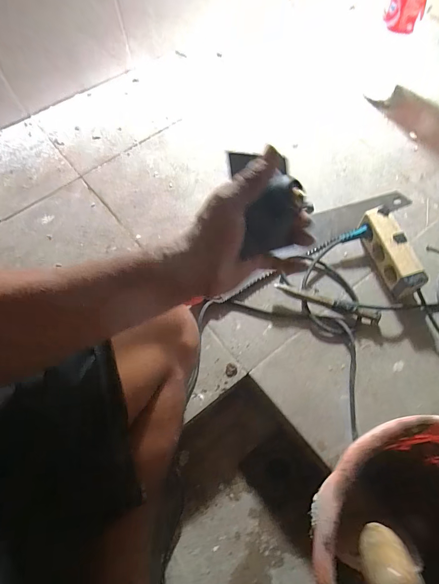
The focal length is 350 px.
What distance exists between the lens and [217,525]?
53.0 cm

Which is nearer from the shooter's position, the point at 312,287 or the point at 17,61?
the point at 312,287

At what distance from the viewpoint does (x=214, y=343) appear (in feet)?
1.859

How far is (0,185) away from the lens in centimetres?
72.1

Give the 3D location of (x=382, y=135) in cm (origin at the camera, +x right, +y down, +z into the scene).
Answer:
(35.1, -33.0, 77.0)

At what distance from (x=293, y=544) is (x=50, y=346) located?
0.489m

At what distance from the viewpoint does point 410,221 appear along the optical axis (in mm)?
672

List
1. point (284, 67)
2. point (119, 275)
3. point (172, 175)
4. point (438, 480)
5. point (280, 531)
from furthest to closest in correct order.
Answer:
1. point (284, 67)
2. point (172, 175)
3. point (280, 531)
4. point (438, 480)
5. point (119, 275)

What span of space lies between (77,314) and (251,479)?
1.381 ft

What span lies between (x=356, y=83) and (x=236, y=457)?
3.841 ft

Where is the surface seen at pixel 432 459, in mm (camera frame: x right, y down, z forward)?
(257, 203, 381)

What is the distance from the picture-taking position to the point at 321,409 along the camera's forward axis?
0.518m

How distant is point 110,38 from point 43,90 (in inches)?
6.95

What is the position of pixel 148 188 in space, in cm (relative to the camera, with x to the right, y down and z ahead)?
(-13.6, -19.6, 71.4)

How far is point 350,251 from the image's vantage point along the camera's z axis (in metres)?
0.637

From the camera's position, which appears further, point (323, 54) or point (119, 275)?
point (323, 54)

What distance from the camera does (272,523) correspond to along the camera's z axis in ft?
1.735

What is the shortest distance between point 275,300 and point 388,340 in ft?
0.668

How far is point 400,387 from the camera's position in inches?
20.69

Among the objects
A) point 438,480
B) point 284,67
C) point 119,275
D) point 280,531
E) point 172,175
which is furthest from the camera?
point 284,67

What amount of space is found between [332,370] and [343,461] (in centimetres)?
25.3

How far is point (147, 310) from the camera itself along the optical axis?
347 mm

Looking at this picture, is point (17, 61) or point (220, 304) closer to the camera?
point (220, 304)
